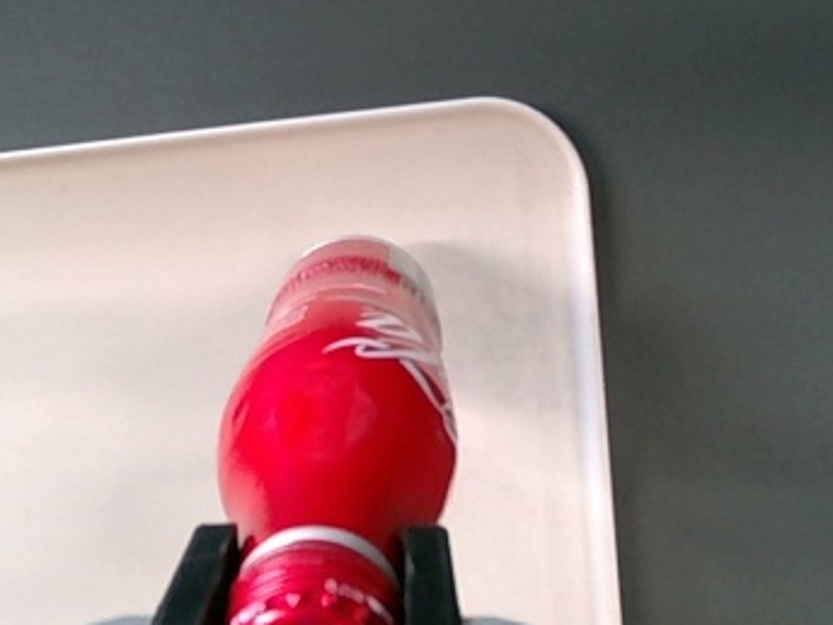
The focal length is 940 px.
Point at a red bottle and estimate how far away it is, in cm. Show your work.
Location: (337, 425)
Opposite edges: (225, 505), (441, 507)
Span in the image = √((441 - 225)² + (507 - 505)²) = 216 px
Actual span ≈ 3.6 cm
Depth = focal length · actual span / span in the image = 940 · 3.6 / 216 = 15.7 cm
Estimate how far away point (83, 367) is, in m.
0.350
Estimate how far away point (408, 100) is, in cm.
32.0
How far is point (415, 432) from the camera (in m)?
0.161
